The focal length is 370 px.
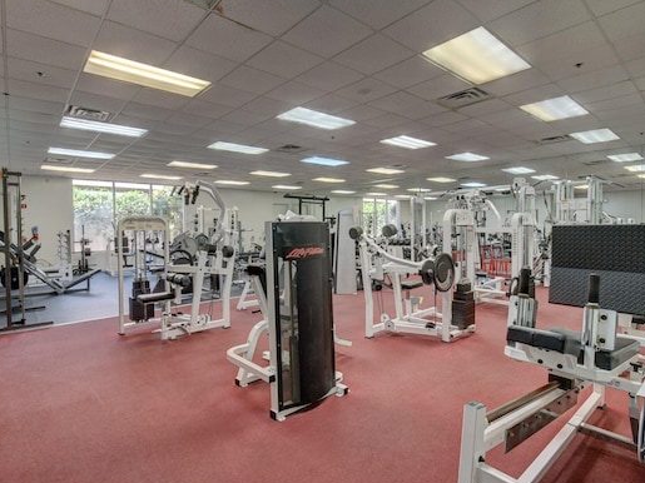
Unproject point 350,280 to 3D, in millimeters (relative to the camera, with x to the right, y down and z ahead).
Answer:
(316, 456, 4368)

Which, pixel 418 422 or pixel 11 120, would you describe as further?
pixel 11 120

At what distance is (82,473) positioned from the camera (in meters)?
2.00

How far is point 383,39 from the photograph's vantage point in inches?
127

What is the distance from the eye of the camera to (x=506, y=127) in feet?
19.9

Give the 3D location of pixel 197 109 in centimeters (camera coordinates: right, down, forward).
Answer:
(-168, -177, 492)

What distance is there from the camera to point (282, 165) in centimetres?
896

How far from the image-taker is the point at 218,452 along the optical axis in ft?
7.19

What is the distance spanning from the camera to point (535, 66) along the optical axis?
12.7ft

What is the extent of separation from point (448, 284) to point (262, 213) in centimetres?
1080

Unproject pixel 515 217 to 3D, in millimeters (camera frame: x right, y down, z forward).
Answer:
(2698, -347, 5317)

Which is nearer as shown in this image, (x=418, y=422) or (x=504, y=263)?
(x=418, y=422)

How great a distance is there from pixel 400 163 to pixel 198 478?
8.13 meters

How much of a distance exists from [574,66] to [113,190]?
11631 millimetres

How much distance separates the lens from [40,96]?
4.29m

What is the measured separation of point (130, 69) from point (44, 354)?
3144 mm

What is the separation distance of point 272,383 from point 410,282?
2874mm

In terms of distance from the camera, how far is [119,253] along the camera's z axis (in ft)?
15.0

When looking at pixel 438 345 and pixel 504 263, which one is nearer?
pixel 438 345

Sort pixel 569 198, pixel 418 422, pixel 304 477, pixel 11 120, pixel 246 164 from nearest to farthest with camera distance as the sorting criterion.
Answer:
pixel 304 477
pixel 418 422
pixel 11 120
pixel 569 198
pixel 246 164

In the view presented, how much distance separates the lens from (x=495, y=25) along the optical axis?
9.95ft

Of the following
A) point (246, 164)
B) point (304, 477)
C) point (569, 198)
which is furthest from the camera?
point (246, 164)

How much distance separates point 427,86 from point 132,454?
14.4ft
